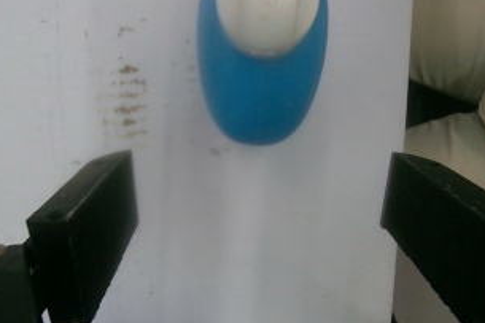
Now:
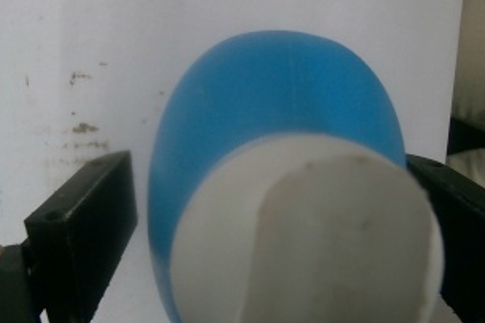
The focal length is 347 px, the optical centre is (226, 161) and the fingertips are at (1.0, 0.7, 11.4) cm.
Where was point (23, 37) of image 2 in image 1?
[84, 1]
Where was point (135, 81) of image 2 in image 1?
[167, 33]
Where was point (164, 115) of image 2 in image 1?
[189, 58]
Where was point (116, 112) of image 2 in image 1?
[152, 56]
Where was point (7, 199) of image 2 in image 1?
[68, 126]
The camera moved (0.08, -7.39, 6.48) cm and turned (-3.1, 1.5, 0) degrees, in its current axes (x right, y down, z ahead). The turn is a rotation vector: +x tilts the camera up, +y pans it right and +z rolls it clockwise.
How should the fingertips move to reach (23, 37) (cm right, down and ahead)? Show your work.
Match in image 1: (84, 1)
Lens distortion: small
Without the rotation = (84, 1) rotated by (3.1, -1.5, 0) degrees = (69, -24)
Disparity in y = -24 - 37 = -61 px
Pixels from centre = -24 - 161 = -185 px
Depth = (focal length * move down - pixels from centre * move ahead) / disparity = (347 * (-7.39) - (-185) * 6.48) / (-61) = (-2564.33 - (-1198.8)) / (-61) = -1365.53 / (-61) = 22.4 cm
Right of the camera ~ -13.3 cm
Down from the camera ~ -8.1 cm
From the fingertips = (right, down, depth) - fingertips = (-13.3, -8.1, 22.4) - (1.0, 0.7, 11.4) = (-14.3, -8.8, 11.0) cm
If I closed now, would that point be between the fingertips? no
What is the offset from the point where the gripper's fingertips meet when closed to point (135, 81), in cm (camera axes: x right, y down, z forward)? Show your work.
Match in image 1: (167, 33)
Lens distortion: small
Without the rotation = (167, 33) rotated by (3.1, -1.5, 0) degrees = (156, 11)
Disparity in y = 11 - 81 = -70 px
Pixels from centre = 11 - 161 = -150 px
Depth = (focal length * move down - pixels from centre * move ahead) / disparity = (347 * (-7.39) - (-150) * 6.48) / (-70) = (-2564.33 - (-972)) / (-70) = -1592.33 / (-70) = 22.7 cm
Right of the camera = (x - centre x) * depth / focal length = (135 - 226) * 22.7 / 347 = -6.0 cm
Down from the camera = (y - centre y) * depth / focal length = (81 - 161) * 22.7 / 347 = -5.2 cm
From the fingertips = (right, down, depth) - fingertips = (-6.0, -5.2, 22.7) - (1.0, 0.7, 11.4) = (-7.0, -5.9, 11.3) cm
If I closed now, would that point be between the fingertips? no
